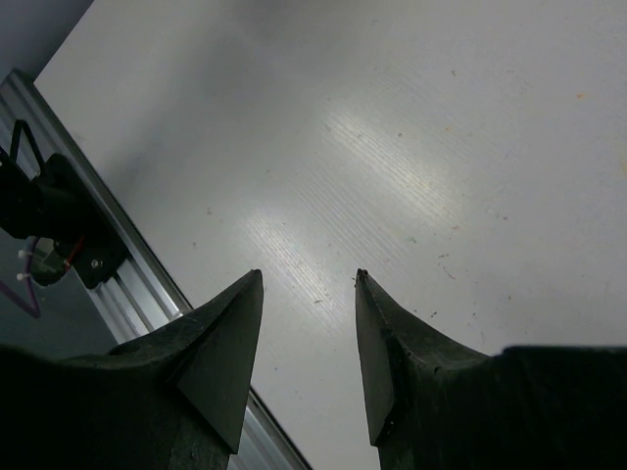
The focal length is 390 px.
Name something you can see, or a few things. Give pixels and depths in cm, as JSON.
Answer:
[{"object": "metal rail", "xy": [107, 284], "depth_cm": 46.6}]

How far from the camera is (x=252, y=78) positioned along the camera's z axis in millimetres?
442

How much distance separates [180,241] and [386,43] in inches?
12.21

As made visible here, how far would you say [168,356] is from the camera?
0.069m

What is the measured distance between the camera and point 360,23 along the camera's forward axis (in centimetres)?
40.5

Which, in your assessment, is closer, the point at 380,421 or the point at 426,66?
the point at 380,421

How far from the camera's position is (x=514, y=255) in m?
0.323

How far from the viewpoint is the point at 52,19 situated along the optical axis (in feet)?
1.897

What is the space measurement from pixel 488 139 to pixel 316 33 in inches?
8.65

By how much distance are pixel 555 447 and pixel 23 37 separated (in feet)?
2.561

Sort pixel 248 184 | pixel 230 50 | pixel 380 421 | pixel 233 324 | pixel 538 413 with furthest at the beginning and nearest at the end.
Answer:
pixel 230 50 > pixel 248 184 > pixel 233 324 > pixel 380 421 > pixel 538 413

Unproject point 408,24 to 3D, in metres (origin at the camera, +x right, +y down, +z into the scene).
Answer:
(0.088, -0.210, 0.387)

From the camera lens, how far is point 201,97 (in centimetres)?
46.4

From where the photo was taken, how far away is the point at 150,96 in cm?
49.3

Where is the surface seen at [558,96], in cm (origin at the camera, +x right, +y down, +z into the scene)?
(20.5, -11.8, 32.9)

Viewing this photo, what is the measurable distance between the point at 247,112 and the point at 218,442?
1.308 feet

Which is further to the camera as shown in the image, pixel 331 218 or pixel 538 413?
pixel 331 218

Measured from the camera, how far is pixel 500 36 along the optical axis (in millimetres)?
354
